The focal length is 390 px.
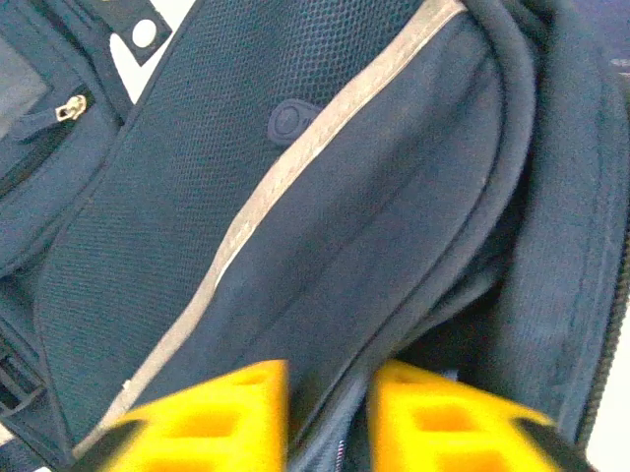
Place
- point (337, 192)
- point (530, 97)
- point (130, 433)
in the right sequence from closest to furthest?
point (130, 433) → point (530, 97) → point (337, 192)

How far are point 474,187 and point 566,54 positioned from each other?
0.119 feet

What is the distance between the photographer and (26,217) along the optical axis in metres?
0.19

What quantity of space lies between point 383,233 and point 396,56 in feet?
0.15

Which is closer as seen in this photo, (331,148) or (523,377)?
(523,377)

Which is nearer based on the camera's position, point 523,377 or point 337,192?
point 523,377

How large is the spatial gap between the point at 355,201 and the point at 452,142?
0.03 meters

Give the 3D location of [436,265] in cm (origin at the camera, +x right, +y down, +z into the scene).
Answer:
(2.5, 0.6, 8.3)

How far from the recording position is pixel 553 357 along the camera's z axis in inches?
2.98

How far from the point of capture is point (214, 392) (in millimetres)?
73

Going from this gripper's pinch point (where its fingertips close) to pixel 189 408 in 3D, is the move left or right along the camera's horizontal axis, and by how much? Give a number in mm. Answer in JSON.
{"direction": "left", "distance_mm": 25}

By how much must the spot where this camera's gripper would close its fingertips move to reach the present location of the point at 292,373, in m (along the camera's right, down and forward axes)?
(-0.008, -0.001, 0.003)

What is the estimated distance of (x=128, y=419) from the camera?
6.4 cm

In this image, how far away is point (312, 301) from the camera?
4.19 inches

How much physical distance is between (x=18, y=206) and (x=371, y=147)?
7.58 inches

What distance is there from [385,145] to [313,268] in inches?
1.53

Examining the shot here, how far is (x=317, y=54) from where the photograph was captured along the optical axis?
111 mm

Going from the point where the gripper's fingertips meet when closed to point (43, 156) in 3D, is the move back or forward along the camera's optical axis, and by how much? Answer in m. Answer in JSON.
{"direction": "forward", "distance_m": 0.103}

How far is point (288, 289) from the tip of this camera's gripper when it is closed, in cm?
2.9

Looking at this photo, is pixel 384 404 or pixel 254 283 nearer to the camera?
pixel 384 404

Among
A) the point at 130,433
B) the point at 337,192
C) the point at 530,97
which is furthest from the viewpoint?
the point at 337,192

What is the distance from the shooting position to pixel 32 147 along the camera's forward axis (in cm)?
19.6

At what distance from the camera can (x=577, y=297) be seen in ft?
0.25

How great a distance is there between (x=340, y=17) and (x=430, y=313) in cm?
8.7

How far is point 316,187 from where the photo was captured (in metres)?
0.11

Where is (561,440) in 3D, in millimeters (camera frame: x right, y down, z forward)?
(36, 30, 57)

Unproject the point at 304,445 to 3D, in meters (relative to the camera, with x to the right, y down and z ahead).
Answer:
(-0.003, 0.044, 0.080)
